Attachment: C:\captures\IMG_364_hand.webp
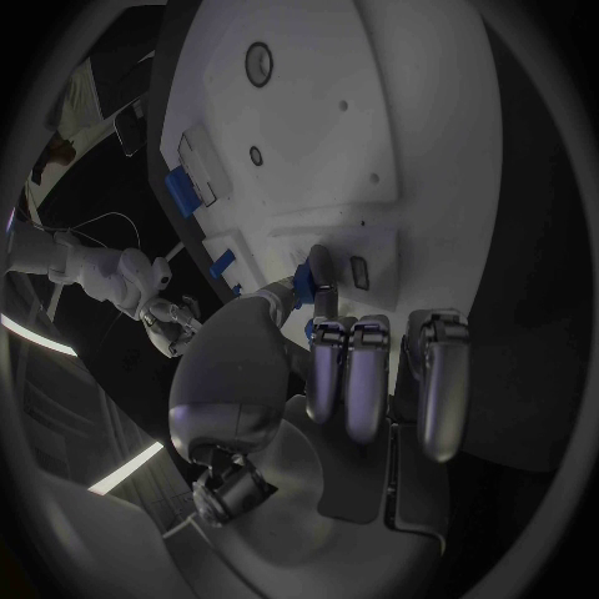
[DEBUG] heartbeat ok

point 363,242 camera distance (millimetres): 97
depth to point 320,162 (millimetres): 81
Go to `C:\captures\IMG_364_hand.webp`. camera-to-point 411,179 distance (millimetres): 65
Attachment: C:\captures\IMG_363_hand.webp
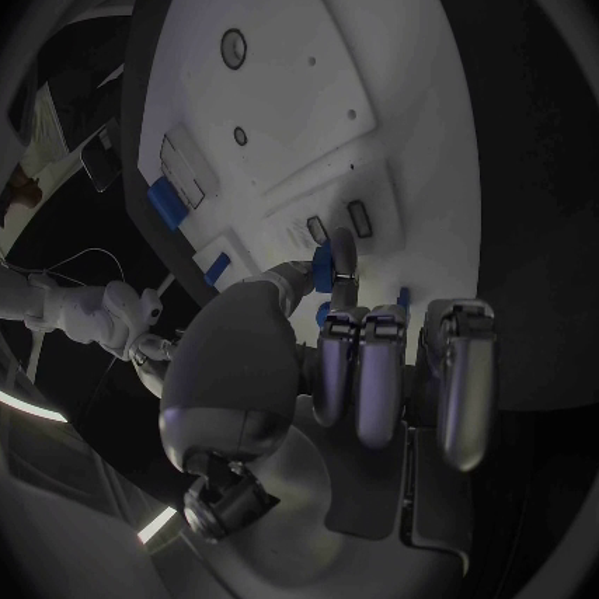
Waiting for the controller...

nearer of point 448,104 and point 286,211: point 448,104
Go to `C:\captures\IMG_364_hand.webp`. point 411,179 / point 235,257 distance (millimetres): 218
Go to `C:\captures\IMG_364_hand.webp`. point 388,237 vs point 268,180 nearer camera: point 388,237
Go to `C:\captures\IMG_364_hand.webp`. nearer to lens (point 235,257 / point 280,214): point 280,214
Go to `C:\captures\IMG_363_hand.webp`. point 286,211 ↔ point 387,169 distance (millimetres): 81
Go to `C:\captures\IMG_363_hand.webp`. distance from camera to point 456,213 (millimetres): 88
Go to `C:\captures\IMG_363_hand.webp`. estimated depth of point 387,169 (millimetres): 93
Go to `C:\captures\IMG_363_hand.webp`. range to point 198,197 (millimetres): 170
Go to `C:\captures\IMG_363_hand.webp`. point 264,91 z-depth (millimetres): 88
